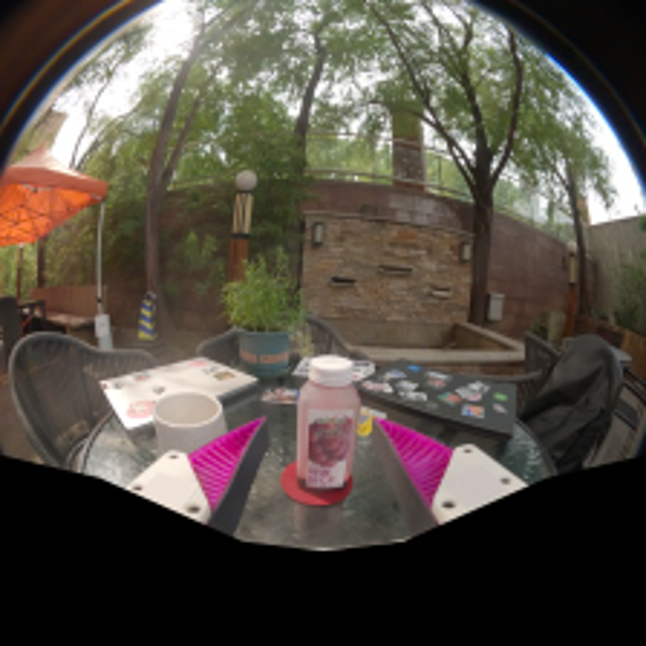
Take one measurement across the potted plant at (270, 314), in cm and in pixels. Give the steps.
Actual size ≈ 16.9 cm
Opposite edges: (236, 325), (302, 304)
Size in the image = √((302 − 236)² + (325 − 304)²) = 69 px
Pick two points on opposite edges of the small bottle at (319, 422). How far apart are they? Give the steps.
Actual size ≈ 5.6 cm
Opposite edges: (298, 422), (356, 422)
Size in the image = 356 − 298 = 58 px
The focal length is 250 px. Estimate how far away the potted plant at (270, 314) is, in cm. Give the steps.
Distance from the camera = focal length × actual size / size in the image = 250 × 16.9 / 69 = 61.2 cm
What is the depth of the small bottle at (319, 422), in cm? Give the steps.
Distance from the camera = focal length × actual size / size in the image = 250 × 5.6 / 58 = 24.1 cm
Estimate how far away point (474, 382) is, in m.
0.51
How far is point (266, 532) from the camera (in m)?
0.18
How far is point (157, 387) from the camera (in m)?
0.41
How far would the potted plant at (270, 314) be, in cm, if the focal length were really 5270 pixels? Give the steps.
Distance from the camera = focal length × actual size / size in the image = 5270 × 16.9 / 69 = 1290.8 cm
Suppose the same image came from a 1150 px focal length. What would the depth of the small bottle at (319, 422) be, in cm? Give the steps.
Distance from the camera = focal length × actual size / size in the image = 1150 × 5.6 / 58 = 111.0 cm
